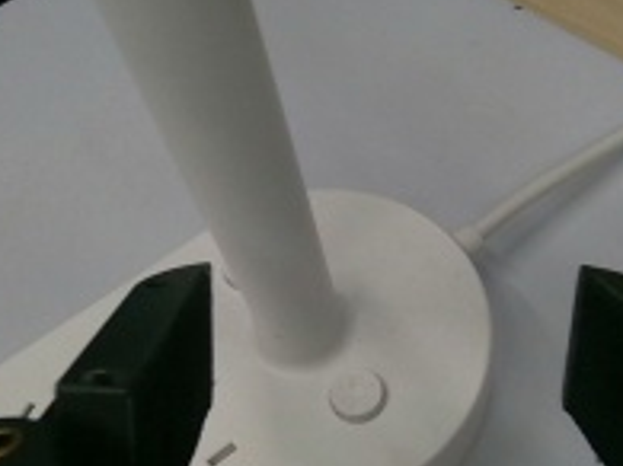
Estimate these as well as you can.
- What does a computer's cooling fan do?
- It moves air through the computer to carry heat away from its parts.
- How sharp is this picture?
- Soft and slightly blurry
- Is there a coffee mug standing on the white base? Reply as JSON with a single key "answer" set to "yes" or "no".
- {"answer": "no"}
- Tell me how far into the scene pixel 62,55 sits, measured from the camera. Give it in mm. Roughly is fine.
- 341 millimeters
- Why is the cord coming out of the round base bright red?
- The cord isn't red; it is white, like the base.
- which is deeper the round button at pixel 356,397 or pixel 14,333
- pixel 14,333
